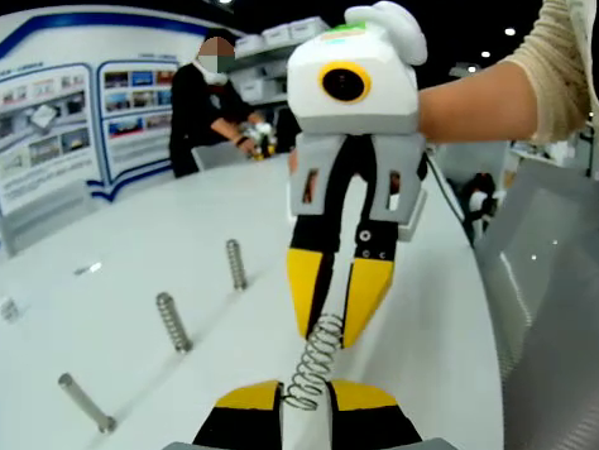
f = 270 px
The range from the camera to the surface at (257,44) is 229.2 cm.
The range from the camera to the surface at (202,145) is 142.6 cm.
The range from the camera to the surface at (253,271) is 32.8 cm.
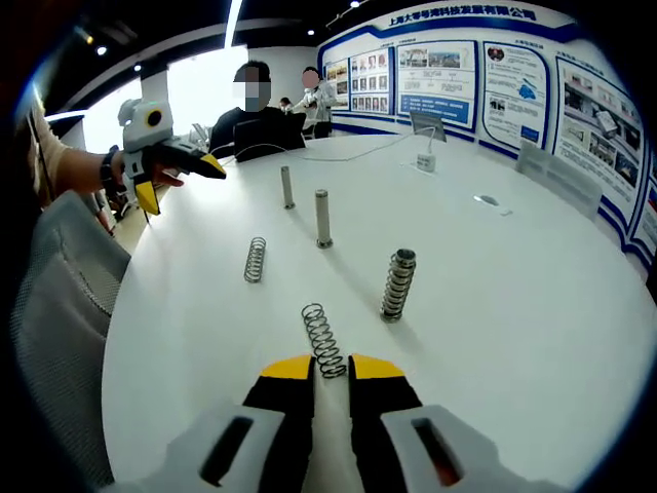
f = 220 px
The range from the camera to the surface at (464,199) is 31.4 cm.
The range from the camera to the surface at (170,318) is 14.4 cm.
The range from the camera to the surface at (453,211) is 28.0 cm.
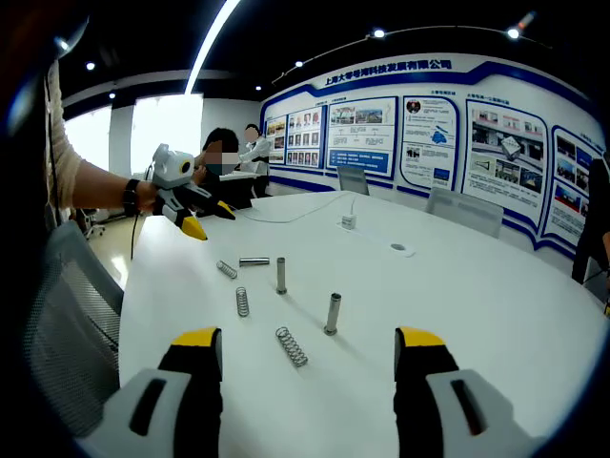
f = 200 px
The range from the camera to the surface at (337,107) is 250.9 cm.
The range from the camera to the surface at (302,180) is 355.2 cm.
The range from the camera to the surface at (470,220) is 74.2 cm.
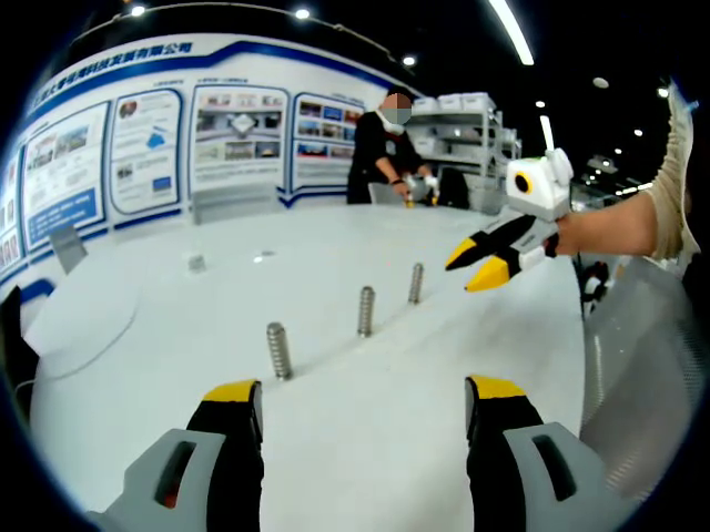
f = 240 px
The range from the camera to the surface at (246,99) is 152.0 cm.
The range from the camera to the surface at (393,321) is 28.7 cm.
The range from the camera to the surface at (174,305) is 27.3 cm.
